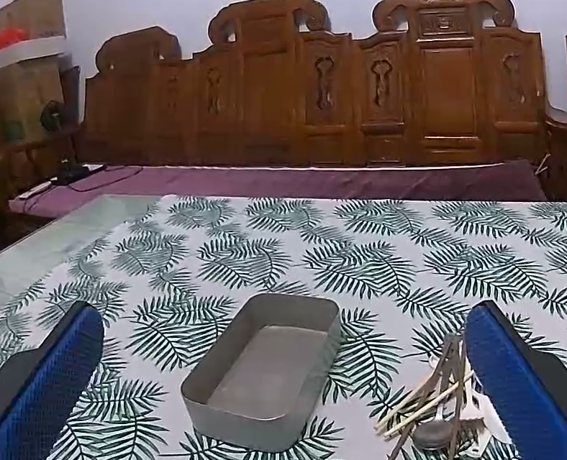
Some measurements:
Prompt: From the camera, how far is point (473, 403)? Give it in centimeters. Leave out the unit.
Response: 41.1

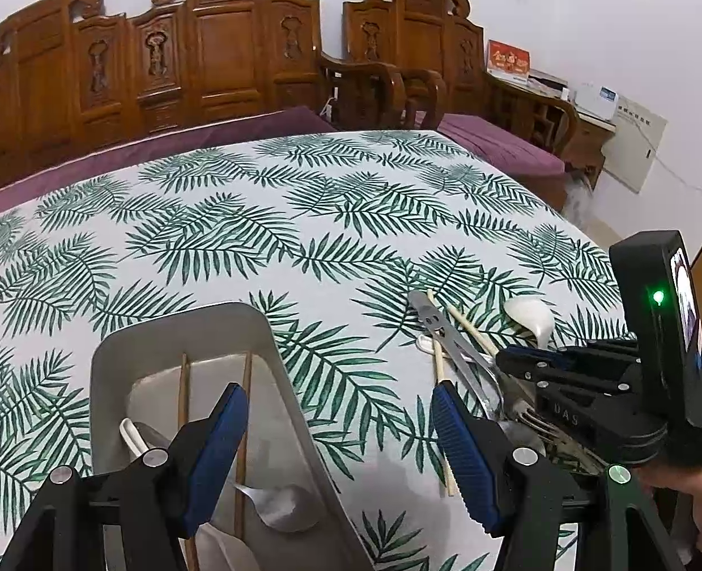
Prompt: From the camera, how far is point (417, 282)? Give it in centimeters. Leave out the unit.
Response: 33.6

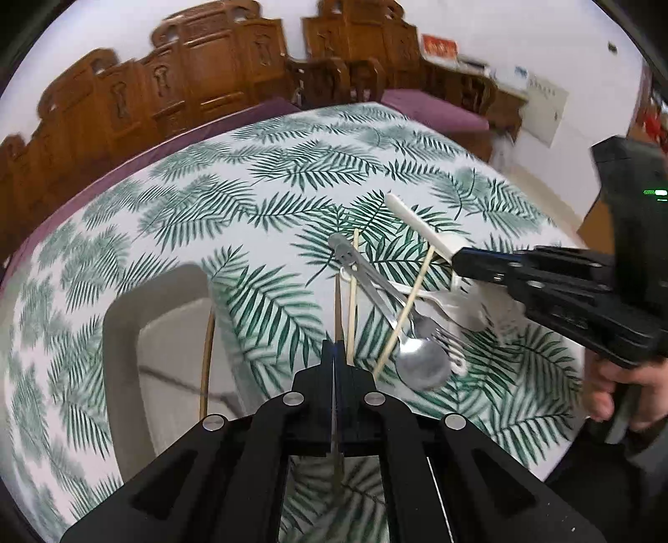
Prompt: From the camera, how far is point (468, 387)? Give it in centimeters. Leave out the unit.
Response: 18.6

